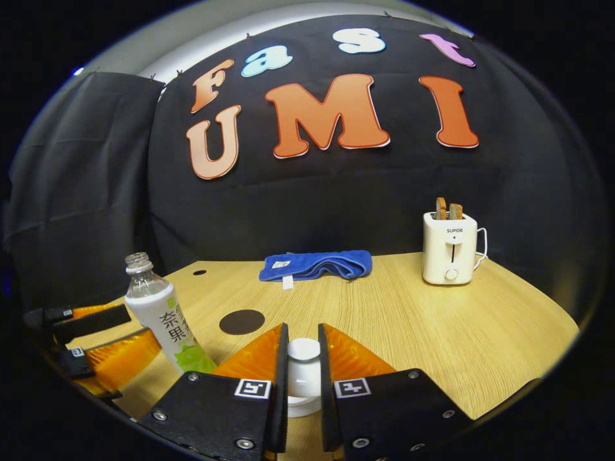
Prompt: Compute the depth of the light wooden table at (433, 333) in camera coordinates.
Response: Approx. 9.1 inches

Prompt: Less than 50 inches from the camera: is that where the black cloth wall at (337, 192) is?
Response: Yes

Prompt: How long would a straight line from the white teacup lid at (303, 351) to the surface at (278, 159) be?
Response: Approx. 25.0 inches

